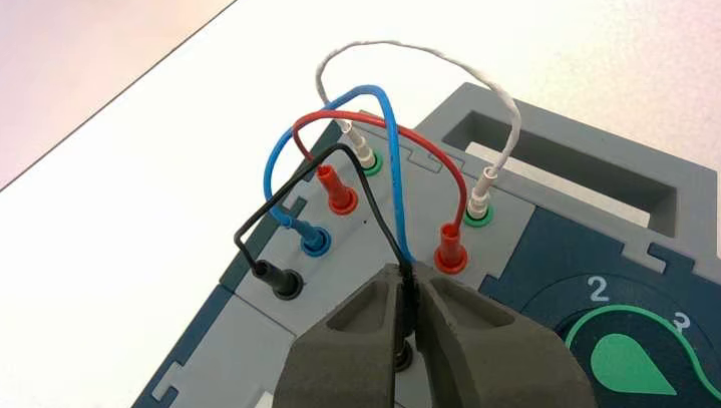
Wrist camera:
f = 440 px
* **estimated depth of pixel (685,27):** 30.4 centimeters
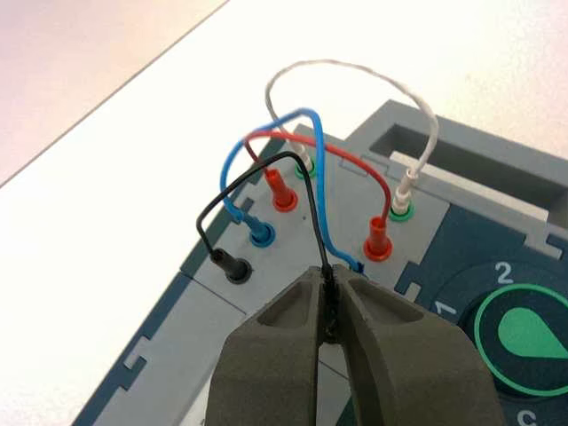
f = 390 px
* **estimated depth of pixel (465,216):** 18.6 centimeters
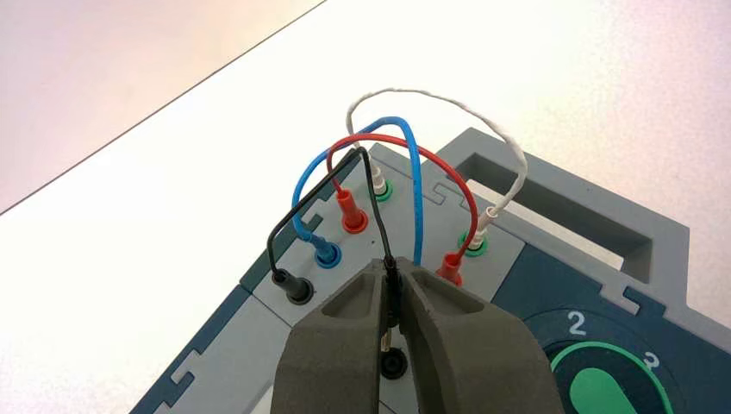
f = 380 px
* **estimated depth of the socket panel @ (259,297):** 18.9 centimeters
